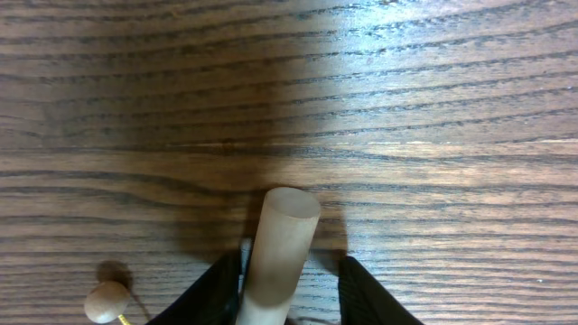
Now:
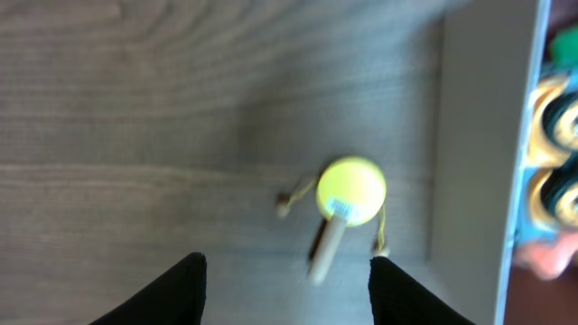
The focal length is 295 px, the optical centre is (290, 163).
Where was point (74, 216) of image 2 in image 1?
out of view
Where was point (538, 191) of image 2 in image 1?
out of view
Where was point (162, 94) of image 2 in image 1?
out of view
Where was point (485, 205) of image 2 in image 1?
out of view
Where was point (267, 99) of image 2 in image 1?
out of view
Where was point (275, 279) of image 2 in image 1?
out of view
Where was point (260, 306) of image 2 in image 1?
out of view
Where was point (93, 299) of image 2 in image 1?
out of view
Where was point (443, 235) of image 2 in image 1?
out of view
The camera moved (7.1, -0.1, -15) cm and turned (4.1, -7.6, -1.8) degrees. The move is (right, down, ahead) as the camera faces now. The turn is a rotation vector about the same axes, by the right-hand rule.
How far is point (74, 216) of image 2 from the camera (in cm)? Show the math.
In image 1: out of view, so can't triangulate
Depth ≈ 26.0 cm
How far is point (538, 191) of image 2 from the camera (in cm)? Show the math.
In image 1: out of view, so can't triangulate
Depth ≈ 15.8 cm
